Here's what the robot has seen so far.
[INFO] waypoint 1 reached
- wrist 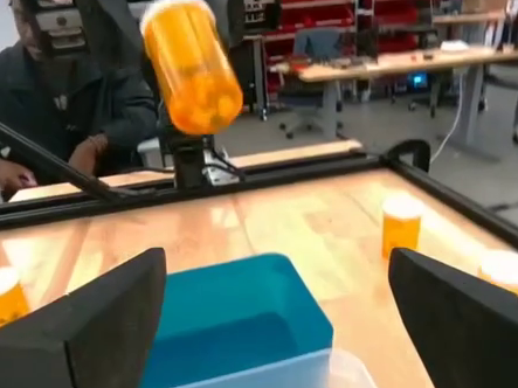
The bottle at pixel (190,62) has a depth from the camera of 18.0 cm.
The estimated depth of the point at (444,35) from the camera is 364.9 cm.
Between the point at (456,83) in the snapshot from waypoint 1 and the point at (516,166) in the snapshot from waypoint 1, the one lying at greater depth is the point at (456,83) in the snapshot from waypoint 1.
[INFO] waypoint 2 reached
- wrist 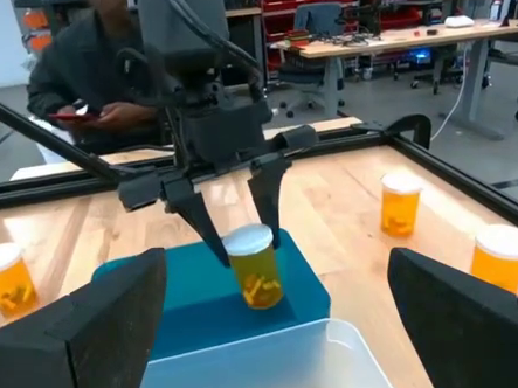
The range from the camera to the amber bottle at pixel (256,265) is 32.5 cm.
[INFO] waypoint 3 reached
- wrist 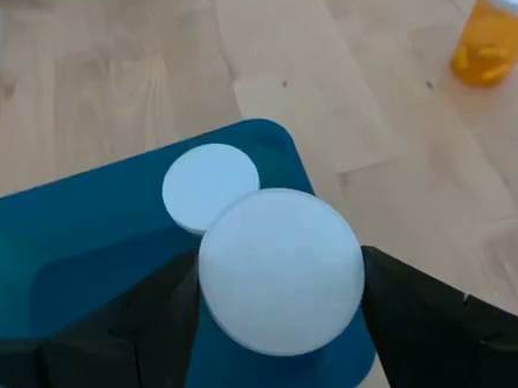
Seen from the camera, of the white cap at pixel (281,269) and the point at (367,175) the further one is the point at (367,175).
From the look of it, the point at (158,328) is 6.7 cm from the camera.
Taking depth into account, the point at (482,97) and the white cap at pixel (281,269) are 23.6 cm apart.
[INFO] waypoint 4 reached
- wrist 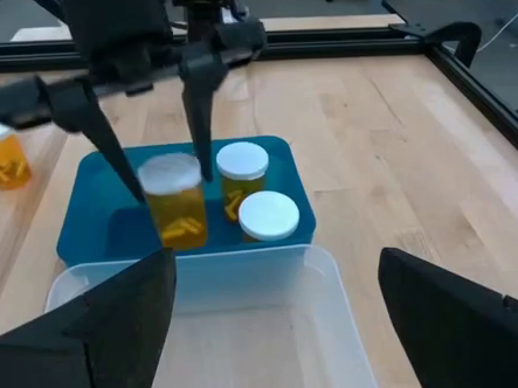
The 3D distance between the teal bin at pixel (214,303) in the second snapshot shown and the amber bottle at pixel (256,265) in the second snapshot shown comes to 8.5 cm.
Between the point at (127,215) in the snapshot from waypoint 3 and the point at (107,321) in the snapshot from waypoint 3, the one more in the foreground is the point at (107,321) in the snapshot from waypoint 3.
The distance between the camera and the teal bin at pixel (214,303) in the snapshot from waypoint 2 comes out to 38.0 cm.
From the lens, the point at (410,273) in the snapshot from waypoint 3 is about 8.7 cm away.
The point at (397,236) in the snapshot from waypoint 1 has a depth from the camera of 44.6 cm.
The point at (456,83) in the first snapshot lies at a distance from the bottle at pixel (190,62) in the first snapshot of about 434.2 cm.
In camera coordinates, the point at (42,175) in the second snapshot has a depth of 65.6 cm.
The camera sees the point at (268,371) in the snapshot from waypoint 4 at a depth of 26.4 cm.
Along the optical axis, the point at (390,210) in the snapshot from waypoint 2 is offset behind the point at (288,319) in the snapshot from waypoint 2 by 9.7 cm.
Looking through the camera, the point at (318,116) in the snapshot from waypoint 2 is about 334.3 cm away.
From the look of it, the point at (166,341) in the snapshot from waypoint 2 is 34.1 cm from the camera.
